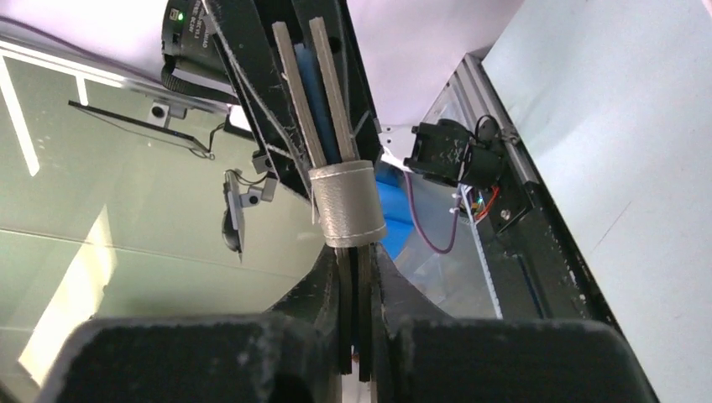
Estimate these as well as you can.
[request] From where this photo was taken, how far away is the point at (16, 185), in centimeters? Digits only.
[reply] 123
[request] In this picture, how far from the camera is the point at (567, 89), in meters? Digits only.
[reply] 0.48
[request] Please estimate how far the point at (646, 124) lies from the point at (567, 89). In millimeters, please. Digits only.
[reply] 133
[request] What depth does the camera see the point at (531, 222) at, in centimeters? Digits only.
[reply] 48
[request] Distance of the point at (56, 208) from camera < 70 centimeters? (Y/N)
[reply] N
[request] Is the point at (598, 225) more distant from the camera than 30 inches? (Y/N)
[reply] N
